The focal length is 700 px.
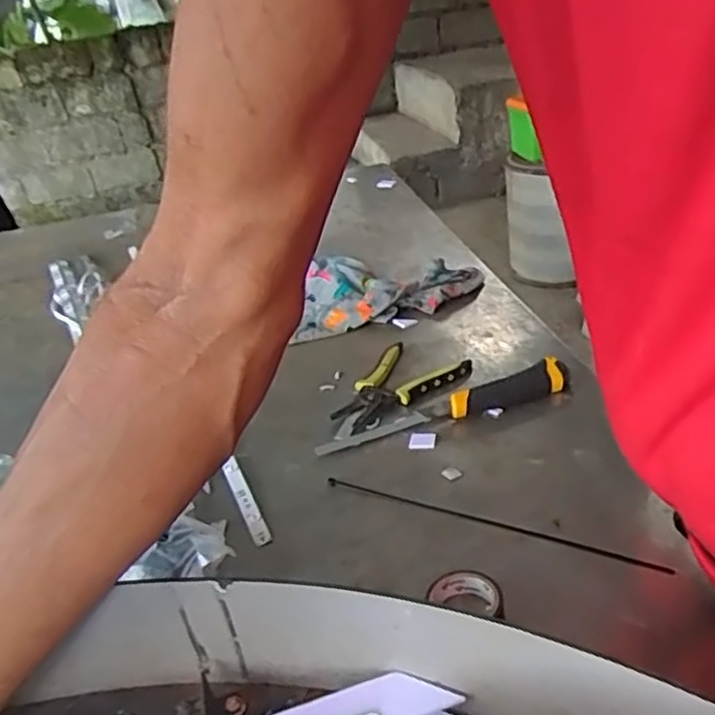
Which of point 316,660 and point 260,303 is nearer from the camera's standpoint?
point 260,303

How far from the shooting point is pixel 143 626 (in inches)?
14.16

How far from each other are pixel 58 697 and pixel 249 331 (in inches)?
9.66

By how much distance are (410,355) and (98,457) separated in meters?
0.57

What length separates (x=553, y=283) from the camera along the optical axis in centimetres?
269.4

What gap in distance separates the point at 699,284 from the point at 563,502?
351 mm

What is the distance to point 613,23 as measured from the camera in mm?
216

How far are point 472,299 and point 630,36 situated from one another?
29.08 inches

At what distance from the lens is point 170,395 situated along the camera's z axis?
0.30 metres

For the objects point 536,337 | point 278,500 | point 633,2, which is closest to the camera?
point 633,2

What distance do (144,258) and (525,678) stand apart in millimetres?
249

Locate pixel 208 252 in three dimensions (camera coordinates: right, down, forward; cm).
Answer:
(-6.0, -4.2, 29.1)

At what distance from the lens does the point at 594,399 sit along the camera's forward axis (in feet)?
2.24

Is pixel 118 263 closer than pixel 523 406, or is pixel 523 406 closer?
pixel 523 406

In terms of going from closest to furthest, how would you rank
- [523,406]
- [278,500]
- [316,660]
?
1. [316,660]
2. [278,500]
3. [523,406]

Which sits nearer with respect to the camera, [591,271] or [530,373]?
[591,271]

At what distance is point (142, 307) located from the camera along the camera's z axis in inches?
12.20

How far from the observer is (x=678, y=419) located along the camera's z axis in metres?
0.31

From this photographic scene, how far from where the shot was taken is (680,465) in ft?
1.07

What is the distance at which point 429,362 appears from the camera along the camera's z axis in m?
0.82

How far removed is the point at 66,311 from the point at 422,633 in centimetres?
95.4

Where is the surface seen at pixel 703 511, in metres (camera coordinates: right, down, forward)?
(0.166, 0.074, 0.324)

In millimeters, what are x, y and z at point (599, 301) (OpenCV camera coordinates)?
(118, -27, 336)
